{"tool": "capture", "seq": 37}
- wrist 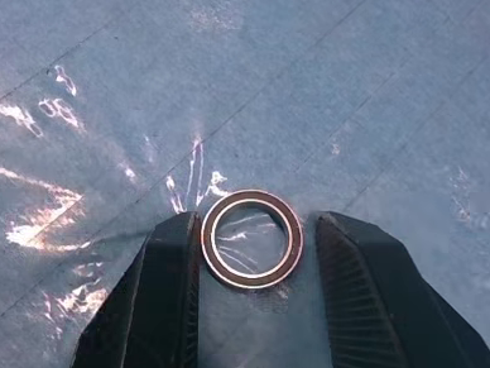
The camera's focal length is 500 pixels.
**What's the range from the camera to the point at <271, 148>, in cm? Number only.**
12

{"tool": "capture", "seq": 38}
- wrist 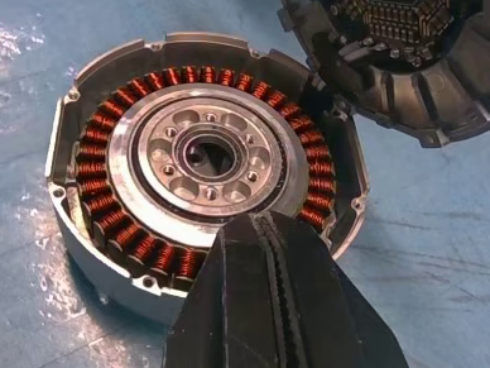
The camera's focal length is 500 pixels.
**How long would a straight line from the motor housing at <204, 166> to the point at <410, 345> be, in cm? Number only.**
8

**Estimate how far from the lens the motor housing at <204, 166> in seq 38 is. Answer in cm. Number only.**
15

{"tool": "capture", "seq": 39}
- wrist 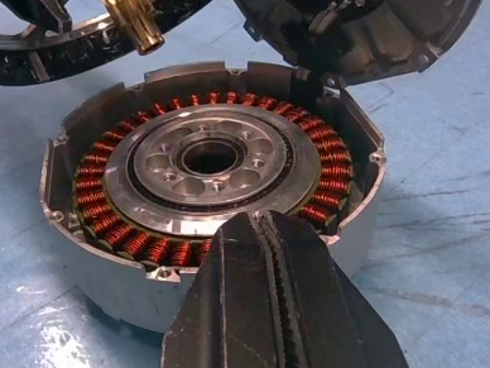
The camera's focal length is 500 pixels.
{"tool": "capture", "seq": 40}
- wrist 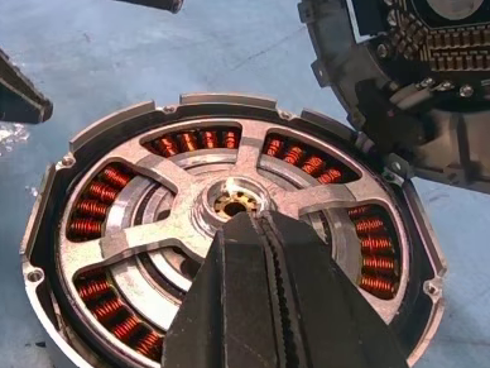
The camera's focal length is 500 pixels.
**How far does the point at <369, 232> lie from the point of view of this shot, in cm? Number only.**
12

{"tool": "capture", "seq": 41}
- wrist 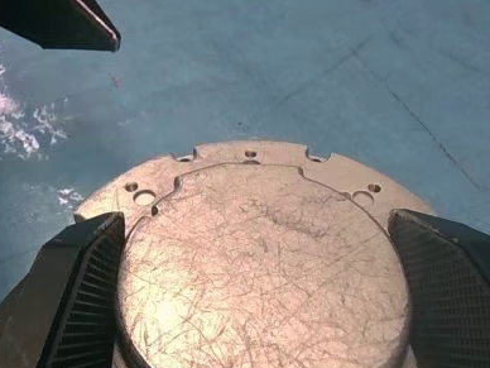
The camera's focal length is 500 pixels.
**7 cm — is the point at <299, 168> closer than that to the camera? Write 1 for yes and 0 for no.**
0

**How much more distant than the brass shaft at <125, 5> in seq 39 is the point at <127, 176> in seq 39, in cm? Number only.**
2

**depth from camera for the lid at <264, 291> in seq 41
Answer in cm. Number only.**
9

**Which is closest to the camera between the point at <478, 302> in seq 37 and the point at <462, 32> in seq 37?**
point at <478, 302> in seq 37

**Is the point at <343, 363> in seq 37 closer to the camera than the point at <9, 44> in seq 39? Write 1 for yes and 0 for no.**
1

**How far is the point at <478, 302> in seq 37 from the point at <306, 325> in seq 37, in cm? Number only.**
4

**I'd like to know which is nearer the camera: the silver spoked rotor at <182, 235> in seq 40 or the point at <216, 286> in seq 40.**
point at <216, 286> in seq 40

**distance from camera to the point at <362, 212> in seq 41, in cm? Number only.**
11

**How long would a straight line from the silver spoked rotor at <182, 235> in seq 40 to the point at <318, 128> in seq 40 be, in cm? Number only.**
6

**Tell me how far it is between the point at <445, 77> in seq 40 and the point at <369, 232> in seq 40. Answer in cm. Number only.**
4

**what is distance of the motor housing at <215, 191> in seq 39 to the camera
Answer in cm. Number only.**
13

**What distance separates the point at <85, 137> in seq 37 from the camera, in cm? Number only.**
11

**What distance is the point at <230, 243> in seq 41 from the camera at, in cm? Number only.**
10

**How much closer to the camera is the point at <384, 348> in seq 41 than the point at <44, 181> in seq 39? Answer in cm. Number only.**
4

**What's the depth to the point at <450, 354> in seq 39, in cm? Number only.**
13

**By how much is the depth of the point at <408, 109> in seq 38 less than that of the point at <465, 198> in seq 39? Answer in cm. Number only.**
3

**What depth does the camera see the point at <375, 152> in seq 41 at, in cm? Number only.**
19

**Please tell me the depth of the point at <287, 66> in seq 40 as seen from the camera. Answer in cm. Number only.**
22

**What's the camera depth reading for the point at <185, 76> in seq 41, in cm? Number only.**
22

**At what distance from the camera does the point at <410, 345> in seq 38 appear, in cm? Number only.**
16

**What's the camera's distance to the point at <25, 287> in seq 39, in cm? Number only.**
14

